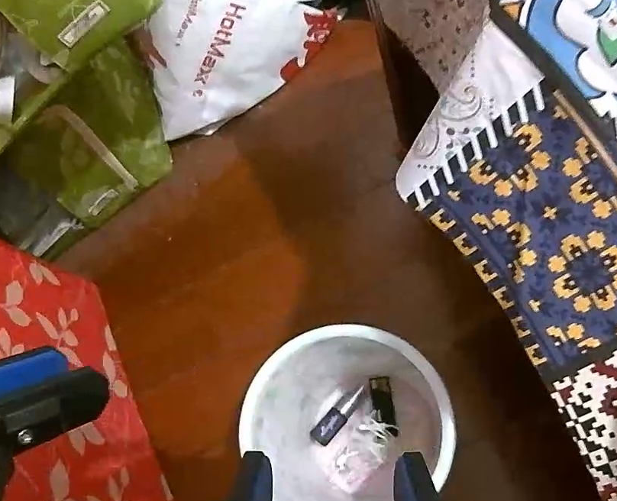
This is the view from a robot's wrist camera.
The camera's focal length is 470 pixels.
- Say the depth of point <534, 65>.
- I'd say 177 millimetres.
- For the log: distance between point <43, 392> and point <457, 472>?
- It comes to 495 millimetres.
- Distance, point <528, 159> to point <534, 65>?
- 46 millimetres or so.
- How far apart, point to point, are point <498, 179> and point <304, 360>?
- ~270 millimetres
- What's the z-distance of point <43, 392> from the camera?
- Somewhere near 122 millimetres.
